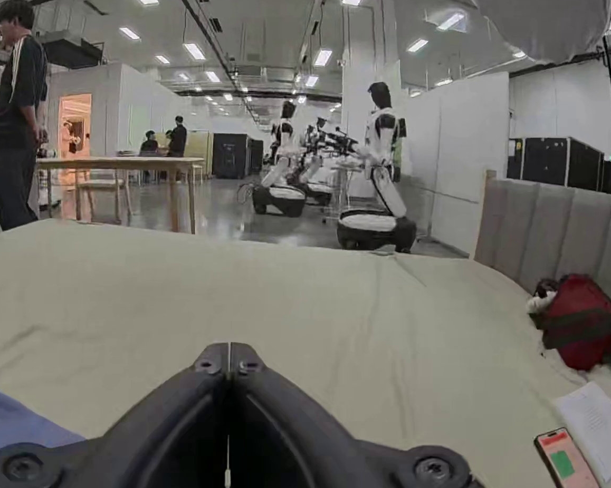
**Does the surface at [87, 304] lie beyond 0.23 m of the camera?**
Yes

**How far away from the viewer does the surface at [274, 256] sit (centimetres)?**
Approximately 99.8 cm

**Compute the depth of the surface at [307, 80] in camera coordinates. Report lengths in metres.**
Approximately 7.844 m

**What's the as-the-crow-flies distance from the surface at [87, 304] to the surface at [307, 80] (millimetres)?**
Approximately 8790 mm

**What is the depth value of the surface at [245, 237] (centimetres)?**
Approximately 288.1 cm

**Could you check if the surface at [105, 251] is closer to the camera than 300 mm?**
No

